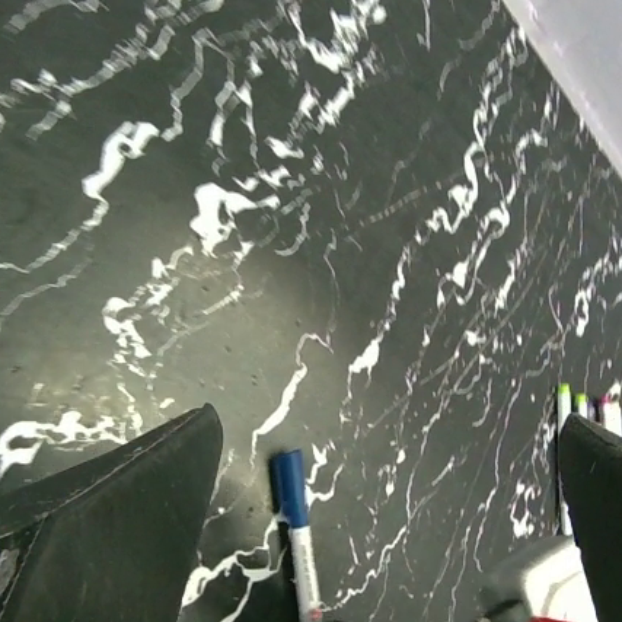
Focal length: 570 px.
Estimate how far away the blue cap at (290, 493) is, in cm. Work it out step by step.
True size ≈ 4.2 cm
Opposite edges: (286, 453), (295, 528)
Size in the image = √((295 - 286)² + (528 - 453)²) = 76 px
Depth = focal length · true size / size in the image = 570 · 4.2 / 76 = 31.5 cm
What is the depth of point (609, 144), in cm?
58.7
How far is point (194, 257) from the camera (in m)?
0.299
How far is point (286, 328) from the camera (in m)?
0.330
